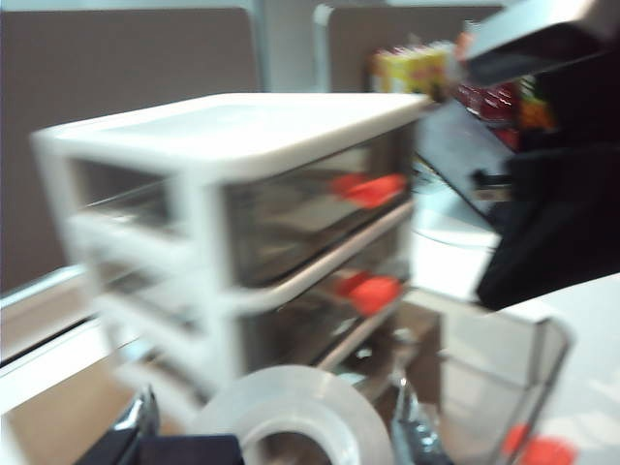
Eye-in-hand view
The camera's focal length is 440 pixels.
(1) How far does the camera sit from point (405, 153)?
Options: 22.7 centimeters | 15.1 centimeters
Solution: 22.7 centimeters
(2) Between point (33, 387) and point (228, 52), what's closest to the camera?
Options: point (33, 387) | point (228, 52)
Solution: point (33, 387)
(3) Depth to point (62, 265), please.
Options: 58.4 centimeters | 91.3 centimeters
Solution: 58.4 centimeters
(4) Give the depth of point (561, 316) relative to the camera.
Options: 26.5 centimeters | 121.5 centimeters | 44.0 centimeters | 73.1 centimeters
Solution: 44.0 centimeters
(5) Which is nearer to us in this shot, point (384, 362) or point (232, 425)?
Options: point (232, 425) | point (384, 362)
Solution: point (232, 425)
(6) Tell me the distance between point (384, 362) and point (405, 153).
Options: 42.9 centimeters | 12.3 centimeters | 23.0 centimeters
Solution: 12.3 centimeters
